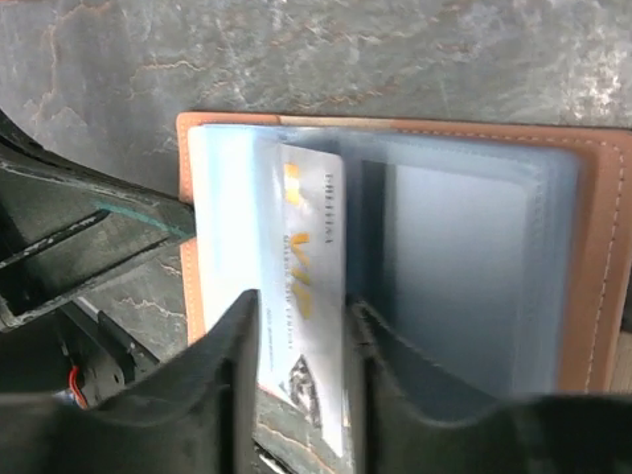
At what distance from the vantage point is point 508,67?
112 mm

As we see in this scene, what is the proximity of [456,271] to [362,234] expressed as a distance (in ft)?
0.101

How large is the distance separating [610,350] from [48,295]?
19.5 centimetres

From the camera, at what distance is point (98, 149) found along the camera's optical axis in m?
0.274

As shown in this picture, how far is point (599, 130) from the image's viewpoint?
0.102 m

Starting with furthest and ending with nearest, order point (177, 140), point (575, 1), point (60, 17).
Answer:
point (60, 17) → point (177, 140) → point (575, 1)

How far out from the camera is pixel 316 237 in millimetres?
145

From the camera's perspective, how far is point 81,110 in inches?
10.95

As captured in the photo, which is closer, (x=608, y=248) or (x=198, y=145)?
(x=608, y=248)

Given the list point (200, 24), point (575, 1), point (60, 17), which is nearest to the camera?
point (575, 1)

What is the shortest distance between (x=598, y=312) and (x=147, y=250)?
15.8 cm

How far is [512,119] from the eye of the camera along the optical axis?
11.5 cm

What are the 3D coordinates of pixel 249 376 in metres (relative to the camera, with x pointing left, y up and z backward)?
(0.014, -0.030, -0.110)

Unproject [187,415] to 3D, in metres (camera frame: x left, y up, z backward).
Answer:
(0.017, -0.023, -0.066)

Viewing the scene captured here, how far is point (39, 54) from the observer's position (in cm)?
30.1

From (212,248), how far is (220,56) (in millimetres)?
70

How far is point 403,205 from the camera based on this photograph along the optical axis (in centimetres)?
13.2

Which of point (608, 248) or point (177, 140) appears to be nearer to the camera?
point (608, 248)

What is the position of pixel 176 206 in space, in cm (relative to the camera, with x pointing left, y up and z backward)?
(5.5, 1.2, -20.3)

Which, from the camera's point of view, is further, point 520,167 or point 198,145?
point 198,145

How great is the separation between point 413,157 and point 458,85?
2.0cm

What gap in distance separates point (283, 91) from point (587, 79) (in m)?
0.089

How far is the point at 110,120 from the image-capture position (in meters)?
0.255
